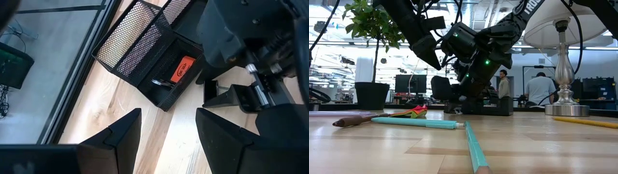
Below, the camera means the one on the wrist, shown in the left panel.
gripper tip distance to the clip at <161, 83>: 146mm
